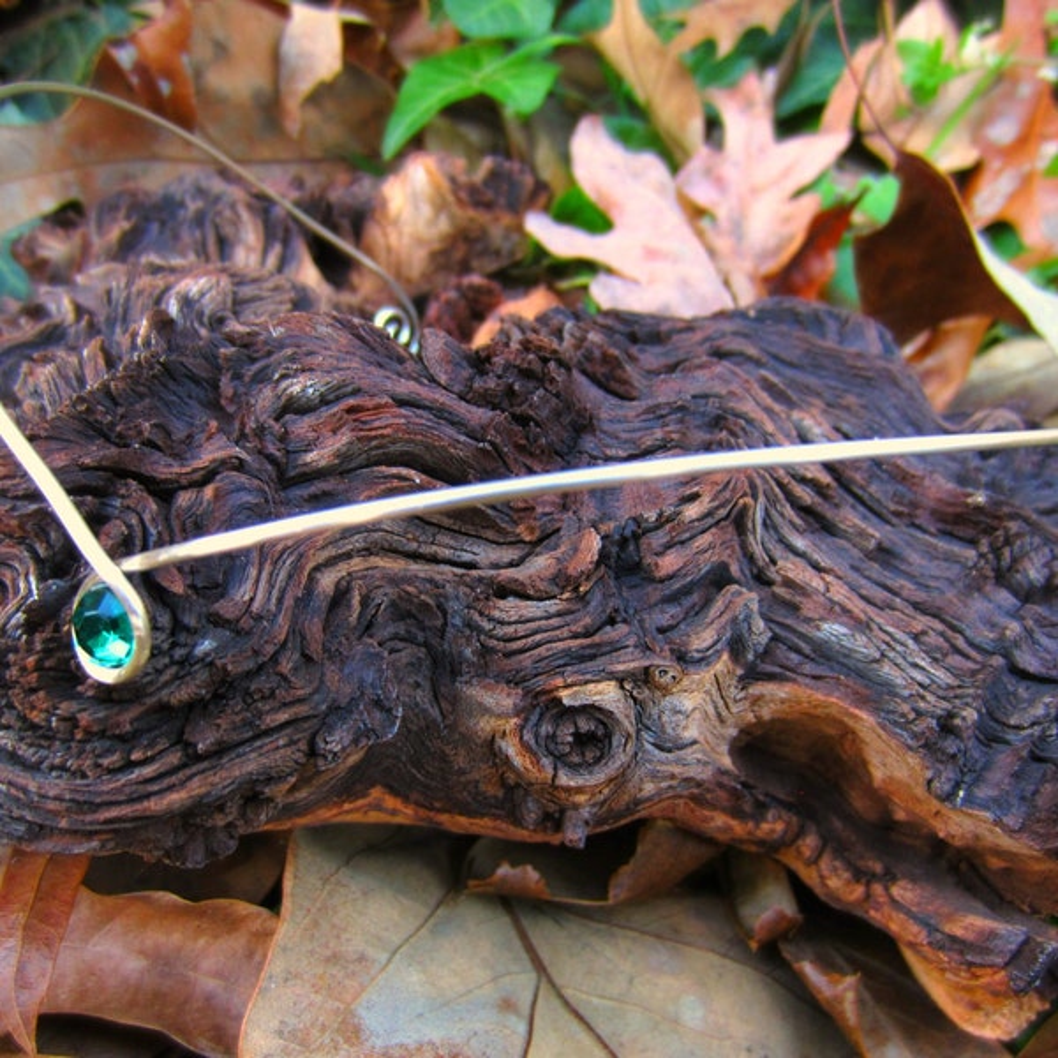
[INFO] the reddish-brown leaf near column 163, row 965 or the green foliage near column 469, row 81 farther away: green foliage
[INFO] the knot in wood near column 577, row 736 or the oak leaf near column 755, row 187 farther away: oak leaf
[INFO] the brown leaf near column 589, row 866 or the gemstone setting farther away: brown leaf
